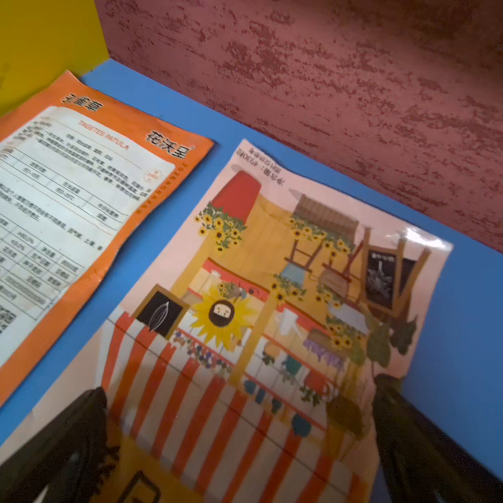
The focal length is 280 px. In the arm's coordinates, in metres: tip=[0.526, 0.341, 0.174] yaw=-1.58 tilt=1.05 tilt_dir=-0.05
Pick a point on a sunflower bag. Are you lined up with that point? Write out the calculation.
Sunflower bag: at (275, 308)
Where the gripper would land if lowered vertically: (235, 408)
Error right in the picture: about 0.017 m
Error up in the picture: about 0.035 m
Picture right, in the arm's axes = (cos(yaw), sin(yaw)) = (cos(-1.58), sin(-1.58)) = (-0.009, -1.000)
Picture up, in the arm's axes = (-sin(yaw), cos(yaw)) = (1.000, -0.009)
Move = error right * picture right + error up * picture up = 0.017 * (-0.009, -1.000) + 0.035 * (1.000, -0.009) = (0.035, -0.017) m
Target = tip + move = (0.526, 0.341) + (0.035, -0.017) = (0.561, 0.324) m
Length of the move = sqrt(0.035^2 + (-0.017)^2) = 0.039 m
Lined up (within 0.02 m)? 0.039 >= 0.02, so no
